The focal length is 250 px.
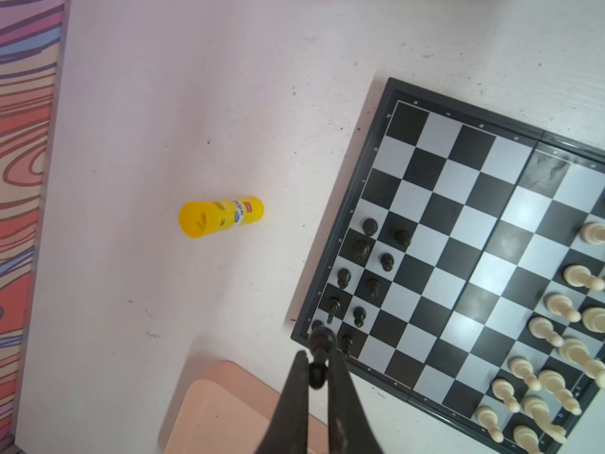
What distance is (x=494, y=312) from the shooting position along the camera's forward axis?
0.21 metres

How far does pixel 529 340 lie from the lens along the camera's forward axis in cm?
20.5

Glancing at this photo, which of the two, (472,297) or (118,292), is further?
(118,292)

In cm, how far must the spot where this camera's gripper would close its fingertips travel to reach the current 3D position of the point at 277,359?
22.6

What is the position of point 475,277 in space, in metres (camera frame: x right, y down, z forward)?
(0.148, 0.040, 0.210)

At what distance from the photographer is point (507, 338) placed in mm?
209

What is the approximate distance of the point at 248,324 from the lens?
30.3cm

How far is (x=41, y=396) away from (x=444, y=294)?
1.974 feet

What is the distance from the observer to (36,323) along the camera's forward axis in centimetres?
40.4

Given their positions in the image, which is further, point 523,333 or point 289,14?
point 289,14

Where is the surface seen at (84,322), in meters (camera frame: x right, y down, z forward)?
(-0.306, 0.126, 0.377)

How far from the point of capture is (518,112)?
20.3cm

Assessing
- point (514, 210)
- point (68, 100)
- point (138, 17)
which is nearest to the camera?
point (514, 210)

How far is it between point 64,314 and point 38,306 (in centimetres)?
5.0

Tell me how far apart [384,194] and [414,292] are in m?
0.09

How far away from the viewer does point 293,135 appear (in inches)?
10.19

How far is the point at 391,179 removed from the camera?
8.61 inches

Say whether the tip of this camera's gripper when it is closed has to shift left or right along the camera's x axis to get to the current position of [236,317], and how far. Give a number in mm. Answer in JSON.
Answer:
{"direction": "left", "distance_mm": 81}

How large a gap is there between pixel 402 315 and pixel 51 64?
51.6cm

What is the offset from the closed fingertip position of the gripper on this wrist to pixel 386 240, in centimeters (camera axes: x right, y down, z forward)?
(7.2, -3.8, 13.2)

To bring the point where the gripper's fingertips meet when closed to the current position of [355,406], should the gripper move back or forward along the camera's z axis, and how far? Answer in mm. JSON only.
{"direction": "back", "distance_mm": 28}

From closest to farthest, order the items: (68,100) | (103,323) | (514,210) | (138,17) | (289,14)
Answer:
1. (514,210)
2. (289,14)
3. (138,17)
4. (68,100)
5. (103,323)

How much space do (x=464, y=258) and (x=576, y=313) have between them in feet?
0.26

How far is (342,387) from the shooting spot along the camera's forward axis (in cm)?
7.5

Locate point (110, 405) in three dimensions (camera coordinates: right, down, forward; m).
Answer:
(-0.275, 0.239, 0.384)

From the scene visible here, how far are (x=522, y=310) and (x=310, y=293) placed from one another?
18.3 centimetres

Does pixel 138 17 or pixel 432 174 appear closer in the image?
pixel 432 174
